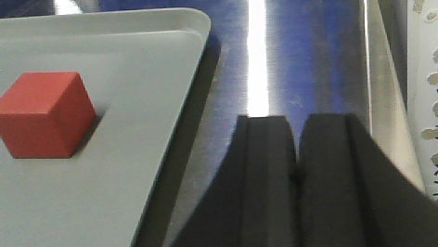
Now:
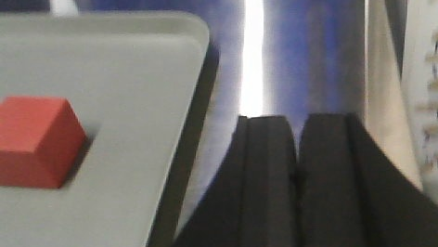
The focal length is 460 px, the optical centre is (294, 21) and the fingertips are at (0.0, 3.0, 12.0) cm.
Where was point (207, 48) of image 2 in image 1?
[207, 36]
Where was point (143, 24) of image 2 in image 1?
[147, 20]
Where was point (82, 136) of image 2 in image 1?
[92, 111]
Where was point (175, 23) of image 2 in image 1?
[178, 17]
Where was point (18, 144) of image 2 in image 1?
[33, 108]
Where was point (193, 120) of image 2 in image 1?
[193, 102]
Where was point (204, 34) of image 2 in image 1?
[206, 25]
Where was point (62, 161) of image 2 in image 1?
[74, 130]
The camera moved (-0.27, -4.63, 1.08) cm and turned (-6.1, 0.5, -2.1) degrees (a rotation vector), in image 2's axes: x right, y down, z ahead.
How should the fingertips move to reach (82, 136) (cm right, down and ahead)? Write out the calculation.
In image 1: (92, 111)
Lens distortion: small
With the camera's turn undone = (92, 111) rotated by (6.1, -0.5, 2.1) degrees = (88, 54)
Shift in y = 54 - 136 = -82 px
Pixels from centre = 54 - 21 = 33 px
Depth = (focal length * move down - pixels from centre * move ahead) / shift = (460 * (-4.63) - 33 * 1.08) / (-82) = (-2129.8 - 35.64) / (-82) = -2165.44 / (-82) = 26.4 cm
Right of the camera ~ -12.1 cm
Down from the camera ~ 6.5 cm
From the fingertips = (right, down, depth) - fingertips = (-12.1, 6.5, 26.4) - (0.0, 3.0, 12.0) = (-12.1, 3.5, 14.4) cm
Is that point where the fingertips would close? no
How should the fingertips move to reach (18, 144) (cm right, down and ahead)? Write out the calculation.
In image 1: (33, 108)
Lens distortion: small
With the camera's turn undone = (33, 108) rotated by (6.1, -0.5, 2.1) degrees = (29, 49)
Shift in y = 49 - 144 = -95 px
Pixels from centre = 49 - 21 = 28 px
Depth = (focal length * move down - pixels from centre * move ahead) / shift = (460 * (-4.63) - 28 * 1.08) / (-95) = (-2129.8 - 30.24) / (-95) = -2160.04 / (-95) = 22.7 cm
Right of the camera ~ -13.4 cm
Down from the camera ~ 6.0 cm
From the fingertips = (right, down, depth) - fingertips = (-13.4, 6.0, 22.7) - (0.0, 3.0, 12.0) = (-13.4, 3.0, 10.7) cm
Is that point where the fingertips would close? no
